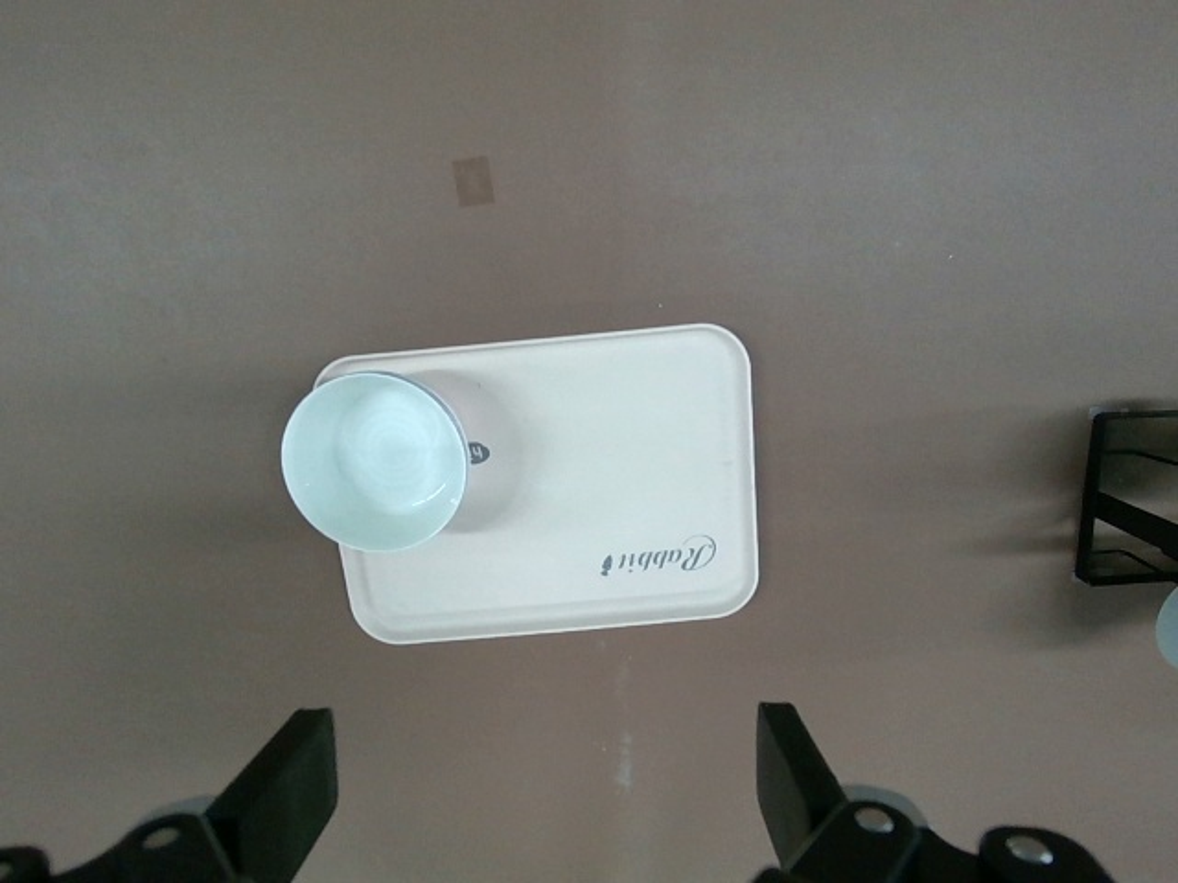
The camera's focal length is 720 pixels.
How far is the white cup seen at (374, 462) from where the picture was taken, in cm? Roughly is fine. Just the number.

50

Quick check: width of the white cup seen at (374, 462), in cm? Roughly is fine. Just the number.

12

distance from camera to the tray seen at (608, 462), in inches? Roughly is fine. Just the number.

20

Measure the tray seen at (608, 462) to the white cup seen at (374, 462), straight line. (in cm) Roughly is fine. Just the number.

16

